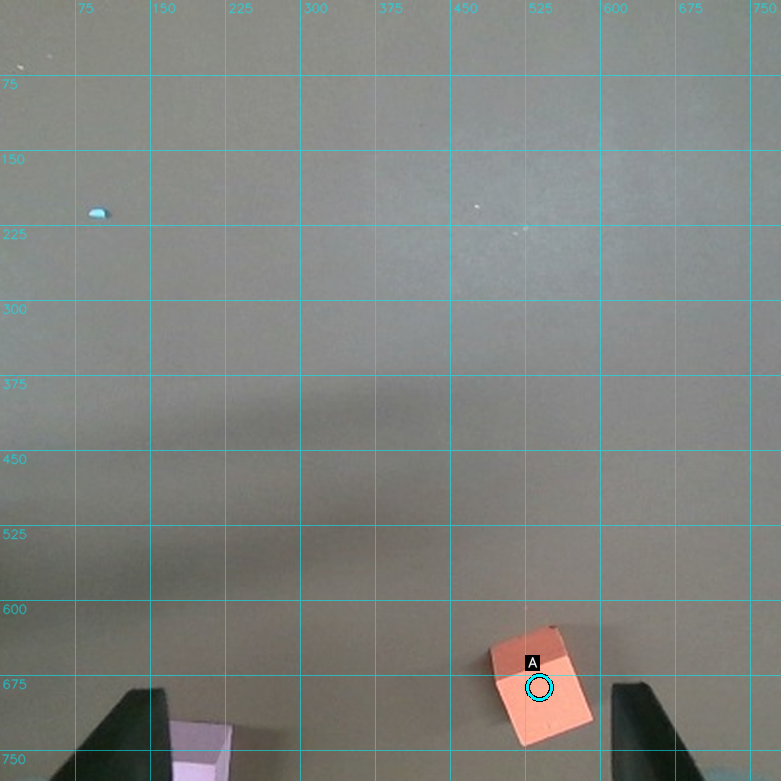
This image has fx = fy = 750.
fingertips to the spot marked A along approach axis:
39.5 centimetres
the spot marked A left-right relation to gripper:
right
